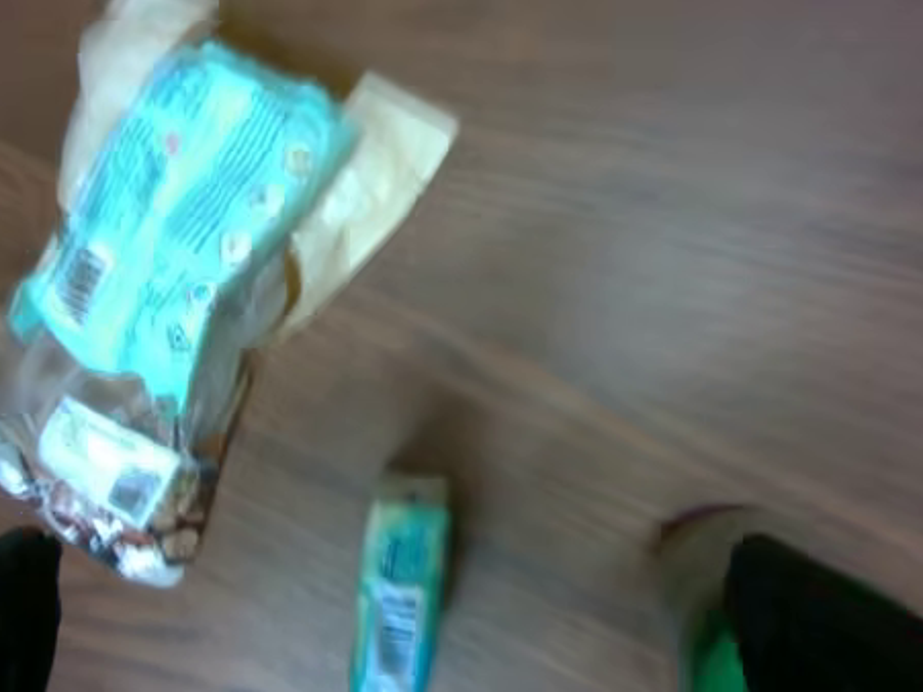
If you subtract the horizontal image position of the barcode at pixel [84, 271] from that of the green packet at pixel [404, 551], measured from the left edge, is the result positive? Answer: Yes.
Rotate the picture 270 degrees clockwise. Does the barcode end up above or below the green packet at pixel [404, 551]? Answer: Below.
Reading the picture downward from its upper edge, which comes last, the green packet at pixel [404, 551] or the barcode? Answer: The green packet.
